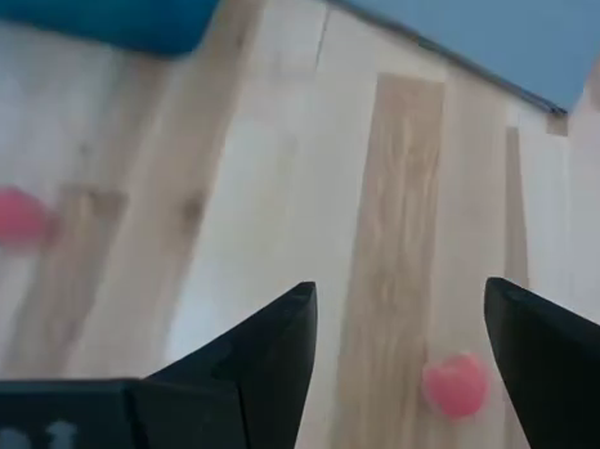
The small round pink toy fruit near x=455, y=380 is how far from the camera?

Depth: 218 millimetres.

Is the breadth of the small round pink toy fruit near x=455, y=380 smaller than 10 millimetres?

No.

